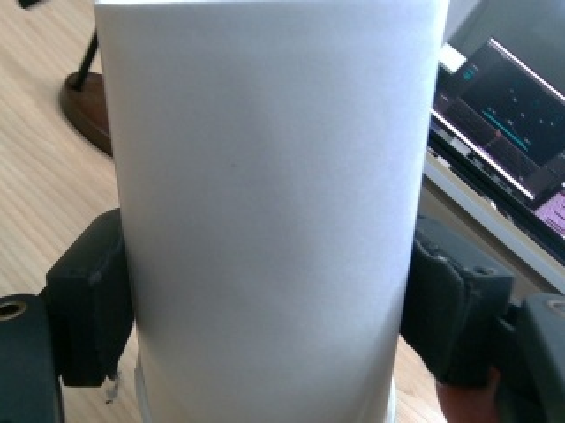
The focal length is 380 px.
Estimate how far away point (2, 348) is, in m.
0.056
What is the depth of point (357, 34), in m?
0.050
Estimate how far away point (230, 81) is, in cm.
5.2
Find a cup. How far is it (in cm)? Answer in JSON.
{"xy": [262, 177], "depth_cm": 5.6}
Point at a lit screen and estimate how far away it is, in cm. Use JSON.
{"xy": [527, 113], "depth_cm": 155.2}
